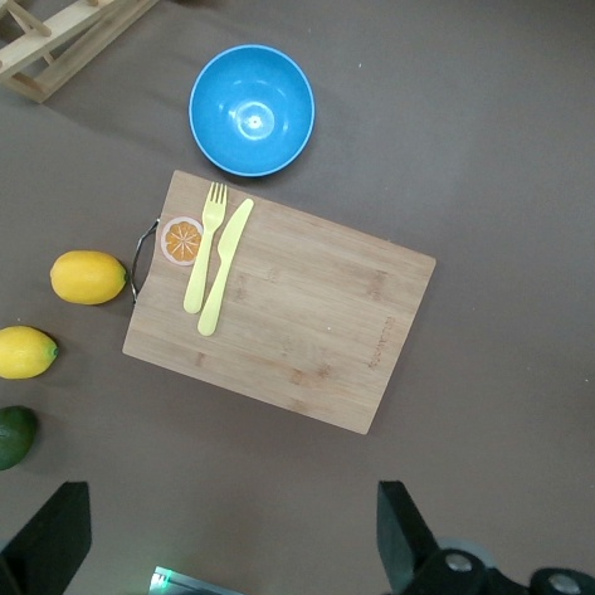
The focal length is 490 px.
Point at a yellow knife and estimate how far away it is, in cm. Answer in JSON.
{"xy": [227, 248], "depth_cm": 58.4}
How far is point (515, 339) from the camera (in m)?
0.602
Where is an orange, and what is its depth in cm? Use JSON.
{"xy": [181, 233], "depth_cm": 58.4}
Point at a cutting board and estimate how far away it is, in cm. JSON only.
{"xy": [325, 296], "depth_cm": 59.2}
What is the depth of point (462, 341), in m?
0.605
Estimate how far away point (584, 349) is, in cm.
60.0
